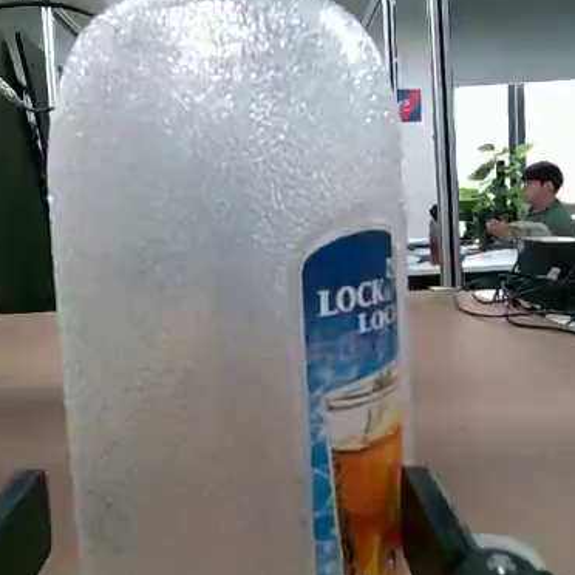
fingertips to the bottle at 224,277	6.6cm
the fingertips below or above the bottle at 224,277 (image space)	below
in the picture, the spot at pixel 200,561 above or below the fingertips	below
